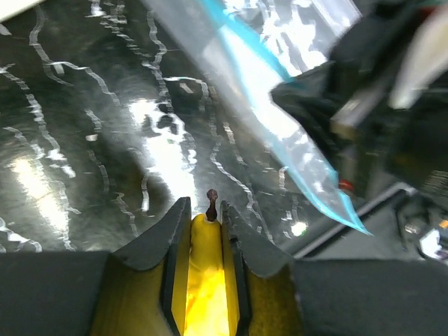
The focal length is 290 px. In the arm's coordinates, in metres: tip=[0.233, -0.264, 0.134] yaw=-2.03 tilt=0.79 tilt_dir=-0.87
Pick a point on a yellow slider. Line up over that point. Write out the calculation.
Yellow slider: at (207, 311)
Going straight down, the gripper lands at: (207, 205)
Gap right in the image ≈ -0.009 m
Gap up in the image ≈ -0.042 m
Image right, in the arm's axes = (cos(yaw), sin(yaw)) = (cos(-2.03), sin(-2.03)) = (-0.443, -0.896)
Image up, in the arm's axes = (-sin(yaw), cos(yaw)) = (0.896, -0.443)
Move = gap right * image right + gap up * image up = -0.009 * (-0.443, -0.896) + (-0.042) * (0.896, -0.443) = (-0.034, 0.027) m
Target = tip + move = (0.233, -0.264) + (-0.034, 0.027) = (0.199, -0.237) m
Distance to move = sqrt((-0.034)^2 + 0.027^2) = 0.043 m
Lined up to begin with (within 0.02 m)? 0.043 >= 0.02, so no
